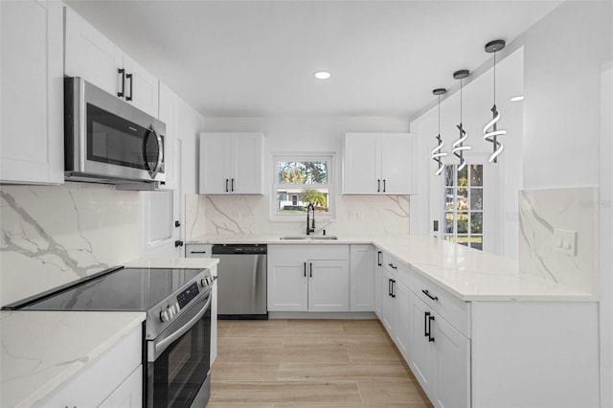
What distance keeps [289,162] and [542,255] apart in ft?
10.1

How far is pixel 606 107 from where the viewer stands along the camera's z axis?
5.17 ft

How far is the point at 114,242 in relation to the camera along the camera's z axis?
231cm

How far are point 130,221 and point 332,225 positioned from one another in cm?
244

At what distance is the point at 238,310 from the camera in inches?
148

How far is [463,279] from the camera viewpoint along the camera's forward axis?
194 centimetres

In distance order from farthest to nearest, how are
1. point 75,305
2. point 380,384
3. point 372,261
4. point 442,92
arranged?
point 372,261 > point 442,92 > point 380,384 > point 75,305

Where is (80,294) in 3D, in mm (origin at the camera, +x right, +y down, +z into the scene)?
(-1095, 440, 1659)

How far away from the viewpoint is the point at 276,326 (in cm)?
363

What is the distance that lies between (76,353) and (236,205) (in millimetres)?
3357

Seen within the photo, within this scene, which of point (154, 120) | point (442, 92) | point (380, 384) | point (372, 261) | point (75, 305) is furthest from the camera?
point (372, 261)

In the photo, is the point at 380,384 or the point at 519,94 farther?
the point at 519,94

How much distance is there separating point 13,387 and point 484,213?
4.64 meters

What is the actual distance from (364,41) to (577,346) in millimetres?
2059

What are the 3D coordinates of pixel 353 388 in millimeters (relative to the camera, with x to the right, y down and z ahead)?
(338, 1314, 2436)

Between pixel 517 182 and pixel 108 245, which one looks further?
pixel 517 182

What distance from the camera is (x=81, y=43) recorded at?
4.93ft

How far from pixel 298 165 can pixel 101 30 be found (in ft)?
8.83

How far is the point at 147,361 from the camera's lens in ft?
4.56

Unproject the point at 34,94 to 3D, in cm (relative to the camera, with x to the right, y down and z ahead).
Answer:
(-100, -40, 125)

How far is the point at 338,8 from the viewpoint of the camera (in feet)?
6.14

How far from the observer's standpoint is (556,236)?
184 cm

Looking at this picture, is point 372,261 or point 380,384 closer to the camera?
point 380,384
